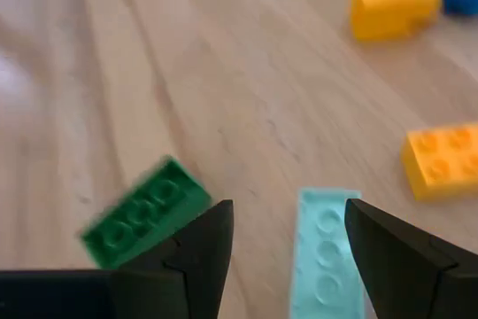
In the image, the green brick near (144, 221) is, relative to the flat teal brick near (325, 252), on the left.
Since the yellow brick near (476, 155) won't move, the green brick near (144, 221) must go to the right in the image to meet it.
The flat teal brick near (325, 252) is the target; the vertical direction the yellow brick near (476, 155) needs to travel in the image is down.
